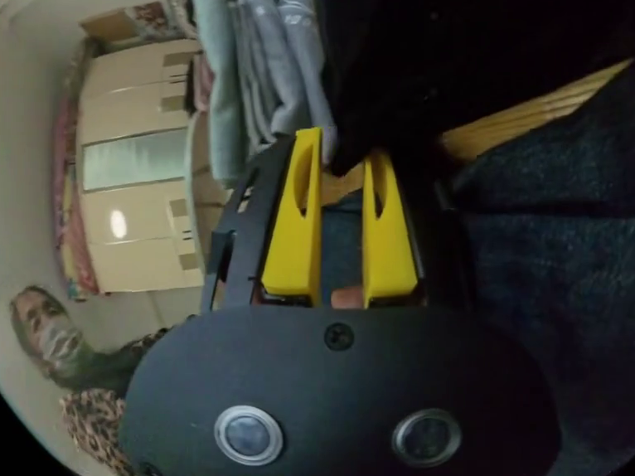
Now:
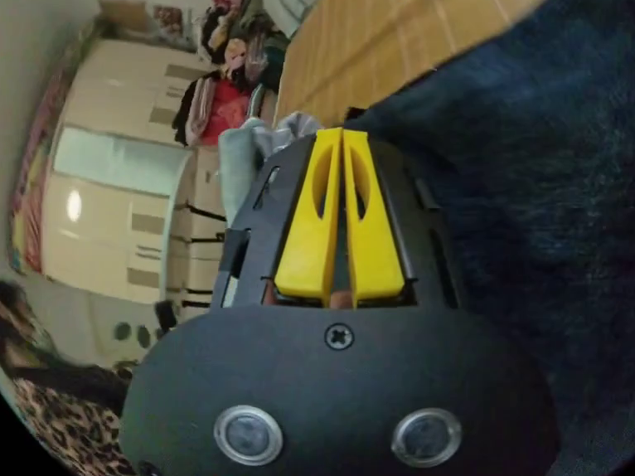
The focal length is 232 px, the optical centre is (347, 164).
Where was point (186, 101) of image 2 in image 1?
[190, 81]
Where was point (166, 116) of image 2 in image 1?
[175, 102]
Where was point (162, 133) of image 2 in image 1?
[176, 118]
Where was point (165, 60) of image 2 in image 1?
[160, 54]
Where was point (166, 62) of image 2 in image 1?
[161, 55]
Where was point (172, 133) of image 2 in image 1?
[186, 114]
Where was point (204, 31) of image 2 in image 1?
[187, 9]
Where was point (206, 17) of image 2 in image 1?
out of view
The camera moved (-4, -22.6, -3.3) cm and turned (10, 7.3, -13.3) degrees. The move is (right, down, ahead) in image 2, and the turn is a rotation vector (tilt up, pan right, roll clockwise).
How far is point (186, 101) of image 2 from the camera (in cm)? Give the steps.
Match in image 1: (190, 81)
Lens distortion: too large to triangulate
Estimated depth ≈ 157.0 cm
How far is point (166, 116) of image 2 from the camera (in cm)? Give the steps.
Match in image 1: (175, 102)
Lens distortion: too large to triangulate
Estimated depth ≈ 173.0 cm
